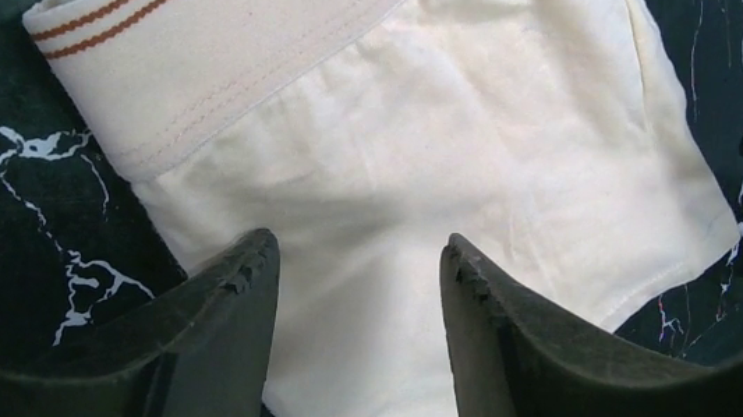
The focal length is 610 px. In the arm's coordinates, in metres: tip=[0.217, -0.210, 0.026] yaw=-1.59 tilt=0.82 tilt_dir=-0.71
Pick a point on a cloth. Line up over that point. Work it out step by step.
Cloth: at (361, 67)
Going straight down, the gripper lands at: (339, 234)
Error right in the picture ~ 0.007 m
Error up in the picture ~ 0.042 m
Picture right, in the arm's axes = (cos(yaw), sin(yaw)) = (cos(-1.59), sin(-1.59)) = (-0.019, -1.000)
Picture up, in the arm's axes = (-sin(yaw), cos(yaw)) = (1.000, -0.019)
Move = error right * picture right + error up * picture up = 0.007 * (-0.019, -1.000) + 0.042 * (1.000, -0.019) = (0.042, -0.008) m
New position = tip + move = (0.217, -0.210) + (0.042, -0.008) = (0.259, -0.218) m
Length of the move = sqrt(0.042**2 + (-0.008)**2) = 0.043 m
Lined up before the move (within 0.02 m)? 0.043 >= 0.02, so no
